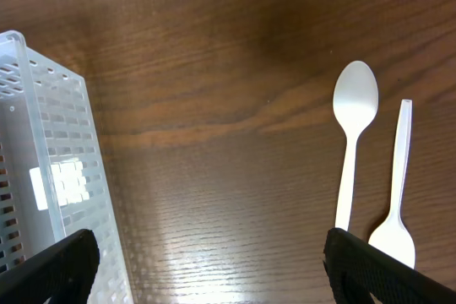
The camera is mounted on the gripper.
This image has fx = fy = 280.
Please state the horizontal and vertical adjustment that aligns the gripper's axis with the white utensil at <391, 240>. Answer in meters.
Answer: right 0.159; down 0.096
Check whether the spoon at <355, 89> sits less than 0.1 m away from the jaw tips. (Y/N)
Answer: N.
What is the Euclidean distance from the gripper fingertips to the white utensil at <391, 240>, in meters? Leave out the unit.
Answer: 0.216
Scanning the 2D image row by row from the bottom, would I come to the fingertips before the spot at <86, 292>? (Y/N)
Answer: N.
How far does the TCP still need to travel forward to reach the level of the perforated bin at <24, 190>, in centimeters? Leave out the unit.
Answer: 17.4
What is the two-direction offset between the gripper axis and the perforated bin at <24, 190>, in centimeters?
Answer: left 19.6; down 8.8
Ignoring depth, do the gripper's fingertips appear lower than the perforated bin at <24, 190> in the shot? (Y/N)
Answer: Y.
